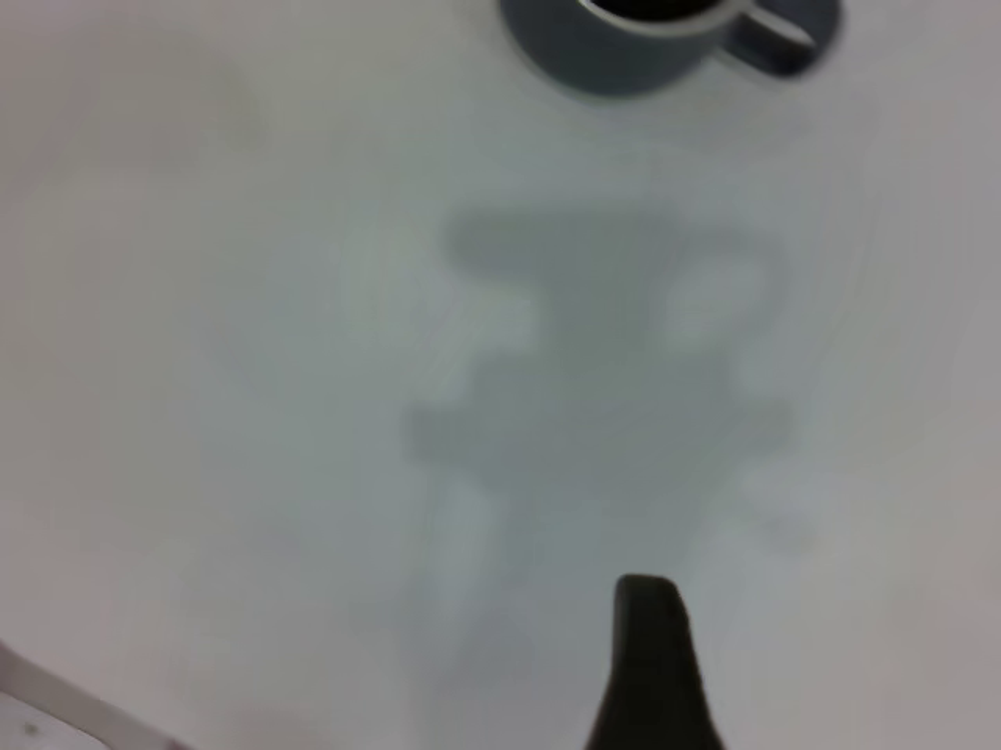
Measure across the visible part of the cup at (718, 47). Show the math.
Actual span ≈ 13.0 cm
Edge pixels: (521, 47), (829, 47)
Span in pixels = 829 − 521 = 308 px
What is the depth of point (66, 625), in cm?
39.1
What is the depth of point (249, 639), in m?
0.398
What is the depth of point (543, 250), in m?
0.395
